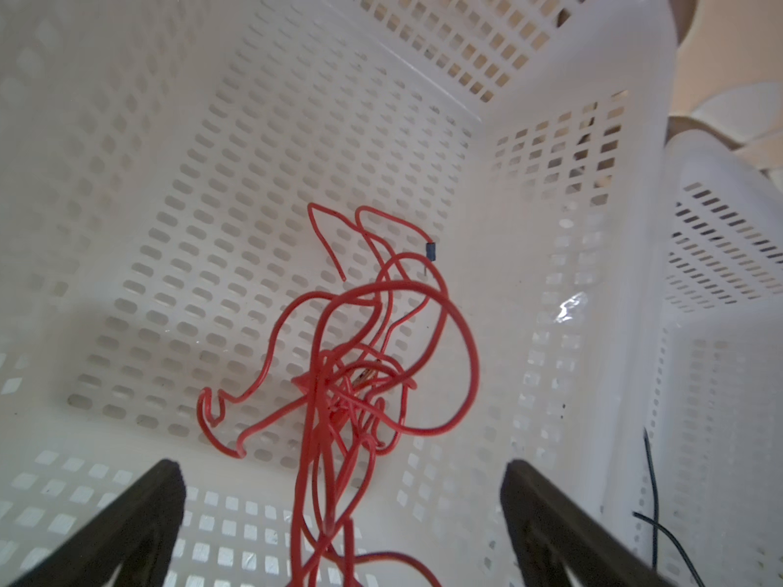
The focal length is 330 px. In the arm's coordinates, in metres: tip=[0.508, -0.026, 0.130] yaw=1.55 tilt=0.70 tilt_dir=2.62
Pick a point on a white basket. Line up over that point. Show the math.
White basket: at (108, 147)
Spot straight below the gripper: (274, 411)
Gap right in the image ≈ -0.082 m
Gap up in the image ≈ 0.118 m
Image right, in the arm's axes = (cos(yaw), sin(yaw)) = (cos(1.55), sin(1.55)) = (0.021, 1.000)
Image up, in the arm's axes = (-sin(yaw), cos(yaw)) = (-1.000, 0.021)
Move = gap right · image right + gap up · image up = -0.082 · (0.021, 1.000) + 0.118 · (-1.000, 0.021) = (-0.120, -0.080) m
Target = tip + move = (0.508, -0.026) + (-0.120, -0.080) = (0.388, -0.106) m
Distance to move = √((-0.120)² + (-0.080)²) = 0.144 m
Already lined up (within 0.02 m)? 0.144 ≥ 0.02, so no
